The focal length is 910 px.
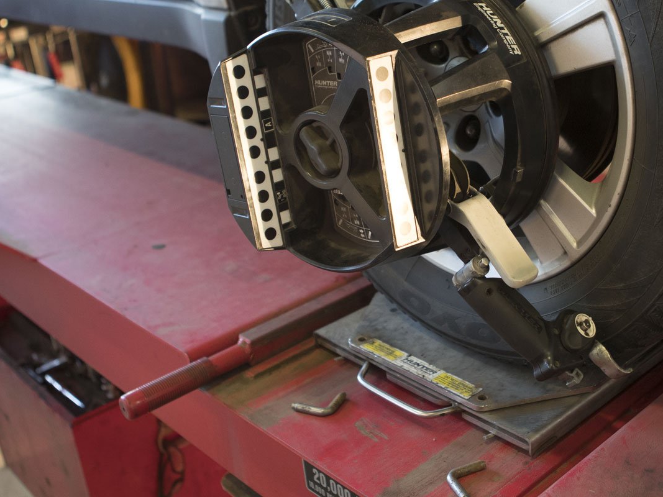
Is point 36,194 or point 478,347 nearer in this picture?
point 478,347

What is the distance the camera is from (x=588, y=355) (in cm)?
106

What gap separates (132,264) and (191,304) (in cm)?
21

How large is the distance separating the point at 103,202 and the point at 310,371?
825 mm

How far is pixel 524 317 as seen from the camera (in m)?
1.02

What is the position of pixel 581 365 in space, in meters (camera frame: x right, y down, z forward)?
(0.32, 0.15, 1.12)

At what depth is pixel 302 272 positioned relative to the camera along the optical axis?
5.12ft

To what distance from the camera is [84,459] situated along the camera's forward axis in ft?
6.14

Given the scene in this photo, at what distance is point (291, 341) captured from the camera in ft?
4.49

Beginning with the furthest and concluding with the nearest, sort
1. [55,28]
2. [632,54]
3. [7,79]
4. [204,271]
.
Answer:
[55,28] > [7,79] > [204,271] > [632,54]

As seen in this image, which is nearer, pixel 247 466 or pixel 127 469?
pixel 247 466

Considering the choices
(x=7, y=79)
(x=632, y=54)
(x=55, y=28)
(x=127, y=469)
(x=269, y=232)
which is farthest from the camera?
(x=55, y=28)

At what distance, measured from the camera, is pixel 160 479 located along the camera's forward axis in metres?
2.04

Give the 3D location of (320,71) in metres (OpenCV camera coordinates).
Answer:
(-0.01, -0.21, 1.07)

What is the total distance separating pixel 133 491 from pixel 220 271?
0.65 m

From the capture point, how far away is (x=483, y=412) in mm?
1072

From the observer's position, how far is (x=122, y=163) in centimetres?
216

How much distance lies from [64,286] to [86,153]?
0.74 meters

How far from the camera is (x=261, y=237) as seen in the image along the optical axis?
1.15 m

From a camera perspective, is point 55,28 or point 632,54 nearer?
point 632,54

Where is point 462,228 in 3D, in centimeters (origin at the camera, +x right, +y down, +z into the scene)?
(15, -2, 101)

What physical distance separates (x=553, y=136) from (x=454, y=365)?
13.0 inches

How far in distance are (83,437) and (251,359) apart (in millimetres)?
687
